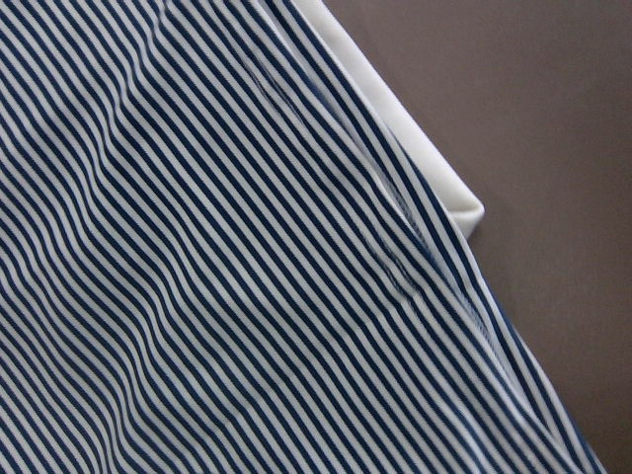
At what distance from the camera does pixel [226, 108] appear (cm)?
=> Estimated at 20.7 cm.
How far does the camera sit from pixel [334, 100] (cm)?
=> It's roughly 20.3 cm from the lens.
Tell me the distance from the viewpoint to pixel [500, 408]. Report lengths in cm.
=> About 19.5 cm from the camera.
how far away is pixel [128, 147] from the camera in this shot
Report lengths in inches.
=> Looks like 8.4 in.
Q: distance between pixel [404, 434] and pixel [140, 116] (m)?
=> About 0.187 m apart.
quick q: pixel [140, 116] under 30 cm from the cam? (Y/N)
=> Y
